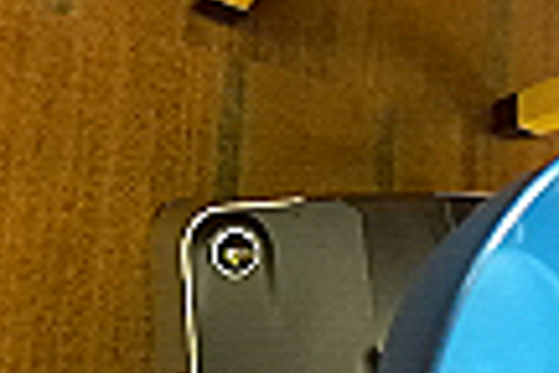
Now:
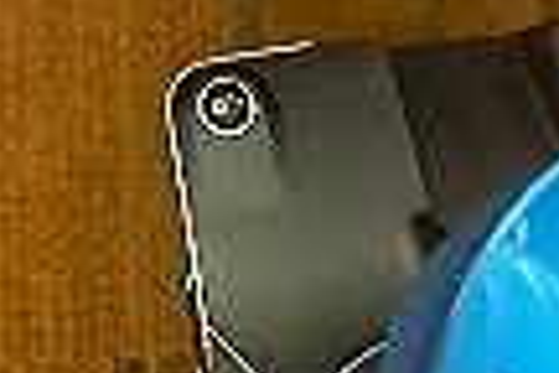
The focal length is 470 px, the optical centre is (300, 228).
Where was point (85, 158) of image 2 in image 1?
[62, 230]
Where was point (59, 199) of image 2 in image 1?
[31, 268]
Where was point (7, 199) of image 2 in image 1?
out of view
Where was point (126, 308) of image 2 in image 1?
out of view
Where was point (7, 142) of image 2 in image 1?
out of view
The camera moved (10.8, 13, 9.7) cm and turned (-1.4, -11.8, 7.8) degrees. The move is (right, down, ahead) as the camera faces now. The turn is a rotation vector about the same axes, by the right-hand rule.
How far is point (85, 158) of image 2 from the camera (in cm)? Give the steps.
Match in image 1: (62, 230)
Lens distortion: small
With the camera's turn undone = (62, 230) rotated by (1.4, 11.8, -7.8) degrees = (175, 242)
Disparity in x = 175 − 85 = 90 px
Pixels from centre = 175 − 300 = -125 px
Depth = (focal length × move right − pixels from centre × move ahead) / disparity = (470 × 10.8 − (-125) × 9.7) / 90 = (5076 − (-1212.5)) / 90 = 6288.5 / 90 = 69.9 cm
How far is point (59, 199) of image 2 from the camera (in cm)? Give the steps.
Match in image 1: (31, 268)
Lens distortion: small
With the camera's turn undone = (31, 268) rotated by (1.4, 11.8, -7.8) degrees = (154, 280)
Disparity in x = 154 − 59 = 95 px
Pixels from centre = 154 − 300 = -146 px
Depth = (focal length × move right − pixels from centre × move ahead) / disparity = (470 × 10.8 − (-146) × 9.7) / 95 = (5076 − (-1416.2)) / 95 = 6492.2 / 95 = 68.3 cm
